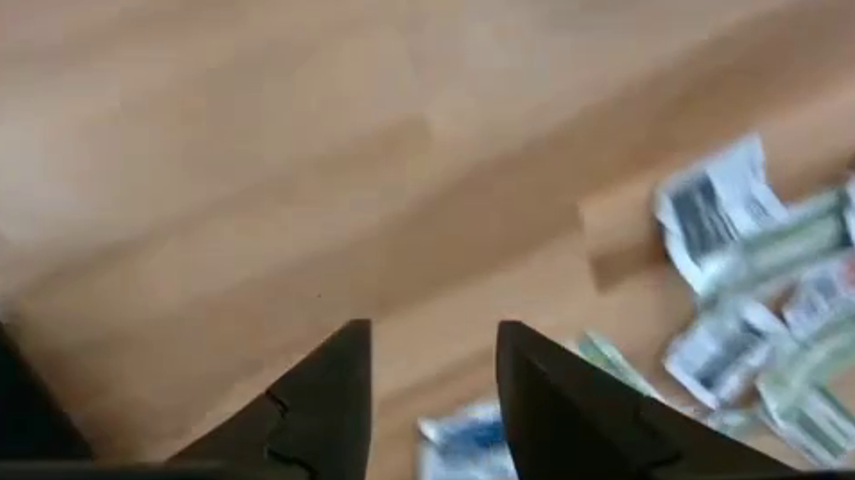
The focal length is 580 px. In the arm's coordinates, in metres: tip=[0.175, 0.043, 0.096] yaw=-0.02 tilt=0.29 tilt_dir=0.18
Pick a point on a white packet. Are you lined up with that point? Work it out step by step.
White packet: pixel (719, 203)
Spot straight below the gripper: (330, 224)
Gap right in the image ~ 0.163 m
Gap up in the image ~ 0.000 m
Image right, in the arm's axes = (cos(yaw), sin(yaw)) = (cos(-0.02), sin(-0.02)) = (1.000, -0.020)
Image up, in the arm's axes = (-sin(yaw), cos(yaw)) = (0.020, 1.000)
Move = gap right * image right + gap up * image up = 0.163 * (1.000, -0.020) + 0.000 * (0.020, 1.000) = (0.163, -0.003) m
Target = tip + move = (0.175, 0.043) + (0.163, -0.003) = (0.338, 0.040) m
Length of the move = sqrt(0.163**2 + (-0.003)**2) = 0.163 m
Lined up (within 0.02 m)? 0.163 >= 0.02, so no
